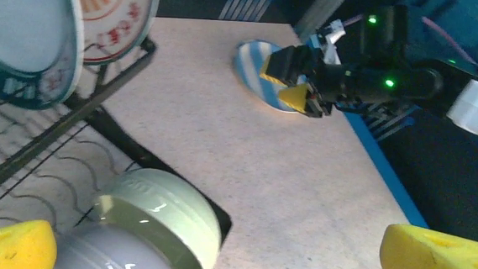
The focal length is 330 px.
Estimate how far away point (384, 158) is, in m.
0.776
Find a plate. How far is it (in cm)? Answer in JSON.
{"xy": [13, 23], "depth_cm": 23.7}
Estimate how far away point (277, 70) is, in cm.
48.3
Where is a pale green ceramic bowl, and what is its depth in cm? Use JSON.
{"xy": [149, 203], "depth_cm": 31.4}
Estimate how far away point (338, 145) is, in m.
0.722
